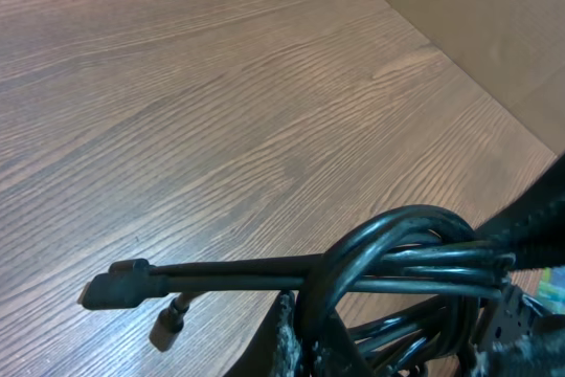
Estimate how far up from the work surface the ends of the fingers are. About 26.8 centimeters.
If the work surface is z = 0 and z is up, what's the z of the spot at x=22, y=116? About 0.0 centimeters.
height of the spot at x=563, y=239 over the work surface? About 28.3 centimeters.
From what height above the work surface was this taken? About 36.1 centimeters.
